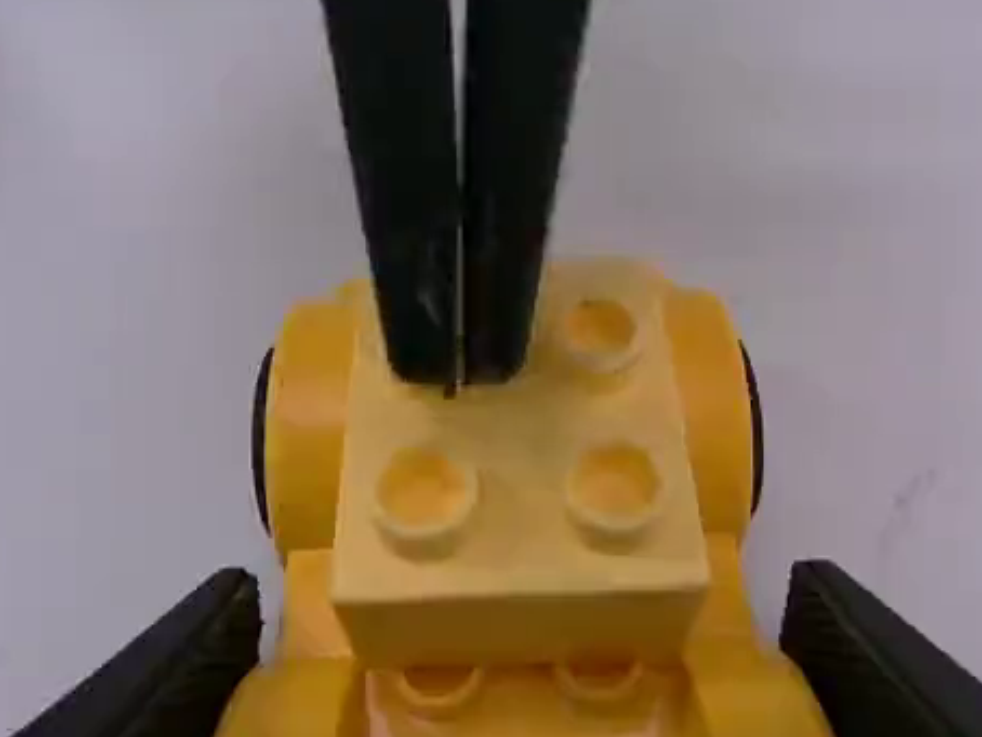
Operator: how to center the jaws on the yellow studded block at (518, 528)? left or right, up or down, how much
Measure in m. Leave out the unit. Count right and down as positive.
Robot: -0.002, -0.022
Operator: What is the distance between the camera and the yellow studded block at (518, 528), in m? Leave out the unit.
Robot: 0.075
